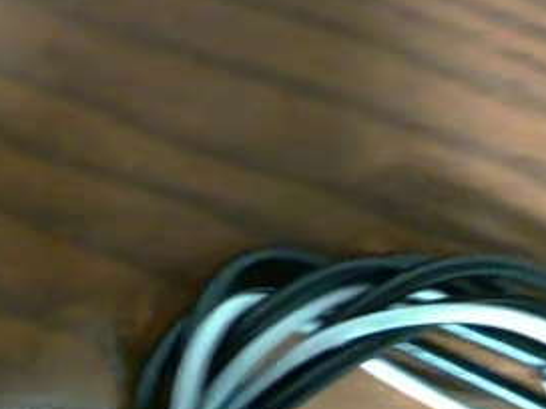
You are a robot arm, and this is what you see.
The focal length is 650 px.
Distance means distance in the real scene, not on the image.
How far are the point at (464, 343) and the point at (424, 51) from each other? Looks like 5.6 centimeters.
how far away is the point at (19, 391) from the camera in this shot Approximately 10.5 centimeters.
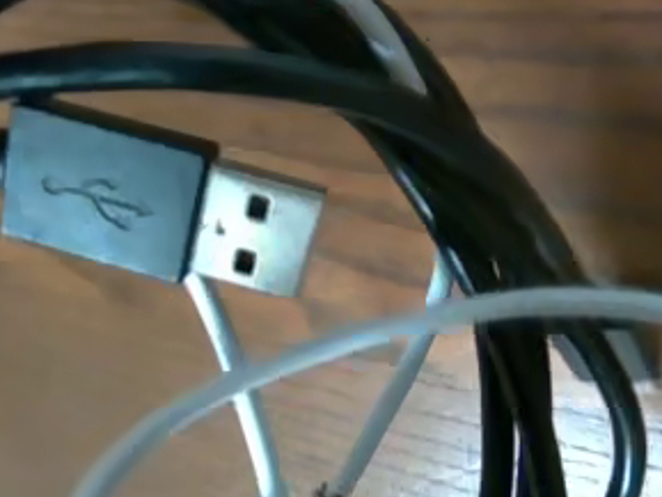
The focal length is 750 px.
How far are the point at (46, 475) and the black USB plug at (154, 198) from each other? Looks like 21.8 centimeters.
how far away is the black USB plug at (154, 198) from the camera in this shot Approximately 9.1 centimeters.
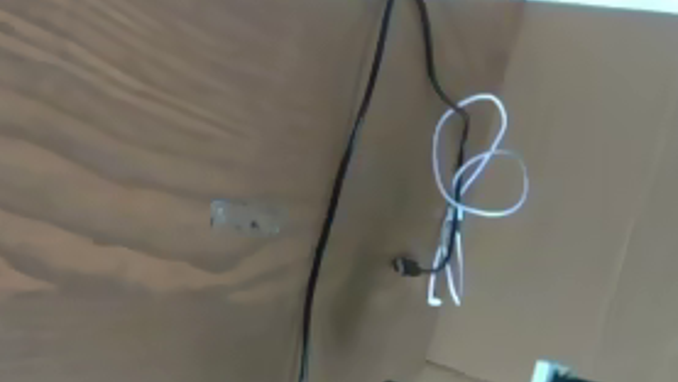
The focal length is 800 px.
How far are the point at (197, 42) and the point at (79, 265) from each other? Looks like 11.1 centimeters.
how far away is the point at (414, 363) from the camera in this shot Approximately 84.7 centimeters.
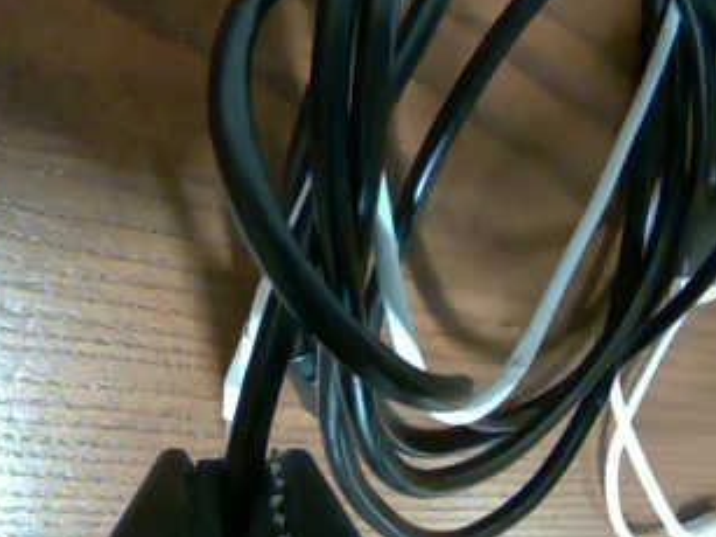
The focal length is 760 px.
How far are the point at (344, 199) and the point at (26, 12) from each other? Looks like 5.2 centimeters.
how far away is the point at (129, 96) from the camera in this shot Approximately 11.3 centimeters.
